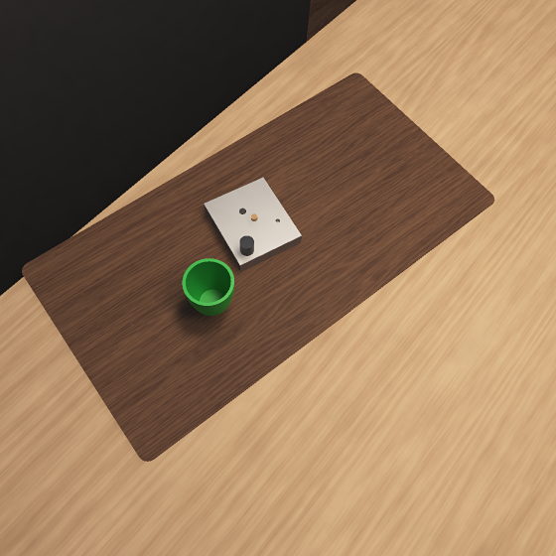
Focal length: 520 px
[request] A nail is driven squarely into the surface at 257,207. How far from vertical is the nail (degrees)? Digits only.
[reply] 0
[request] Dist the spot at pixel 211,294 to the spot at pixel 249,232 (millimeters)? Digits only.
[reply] 106
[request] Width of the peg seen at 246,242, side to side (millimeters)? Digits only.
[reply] 21
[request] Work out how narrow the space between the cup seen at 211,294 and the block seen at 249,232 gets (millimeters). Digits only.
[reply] 33
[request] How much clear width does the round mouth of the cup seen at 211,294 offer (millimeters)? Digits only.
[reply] 59
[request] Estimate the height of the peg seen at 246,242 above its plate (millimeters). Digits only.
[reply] 23
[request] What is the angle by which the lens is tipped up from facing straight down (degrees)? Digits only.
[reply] 25
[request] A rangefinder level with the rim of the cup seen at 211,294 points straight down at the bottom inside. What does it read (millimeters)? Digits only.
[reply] 68
